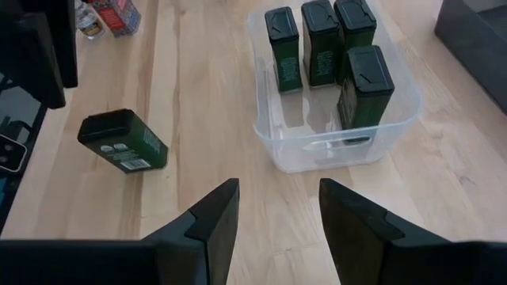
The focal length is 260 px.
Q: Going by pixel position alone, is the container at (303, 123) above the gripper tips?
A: Yes.
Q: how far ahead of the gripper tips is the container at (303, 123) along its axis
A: The container at (303, 123): 0.202 m.
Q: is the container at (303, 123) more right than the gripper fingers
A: yes
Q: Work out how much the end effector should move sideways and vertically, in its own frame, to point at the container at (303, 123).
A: It's 0.048 m right and 0.030 m down in the gripper's frame.
